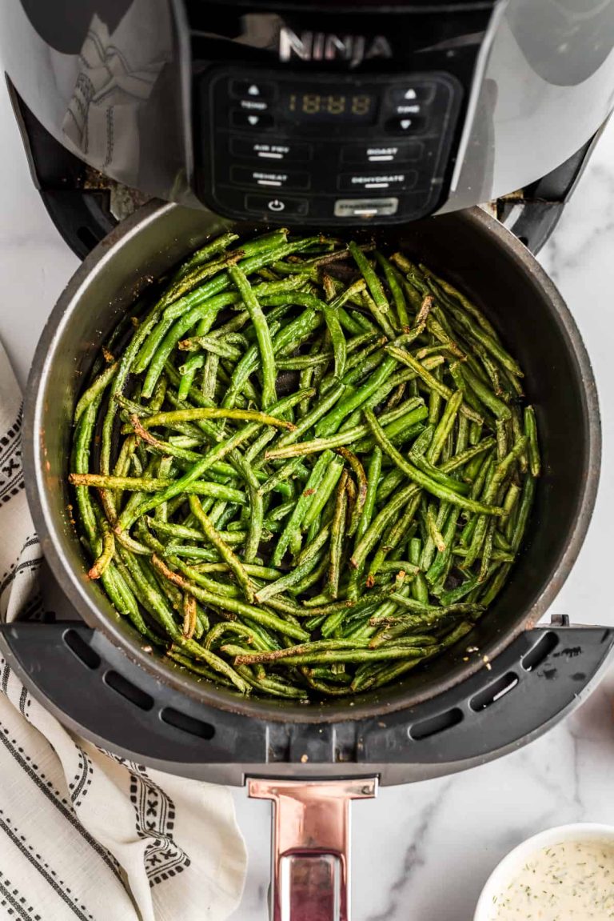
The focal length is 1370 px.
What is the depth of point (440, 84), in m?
0.545
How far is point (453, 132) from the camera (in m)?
0.571
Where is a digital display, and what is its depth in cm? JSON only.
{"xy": [329, 106], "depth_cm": 54.5}
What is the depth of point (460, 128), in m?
0.571
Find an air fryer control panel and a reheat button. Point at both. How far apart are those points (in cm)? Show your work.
Air fryer control panel: at (326, 145), depth ≈ 56.2 cm
Reheat button: at (269, 178), depth ≈ 58.5 cm
Gap in the image plane ≈ 2.6 cm
Depth gap = 58.5 − 56.2 = 2.3 cm
Straight-line distance = √(gap in the image plane² + depth gap²) = √(2.6² + 2.3²) = 3.5 cm
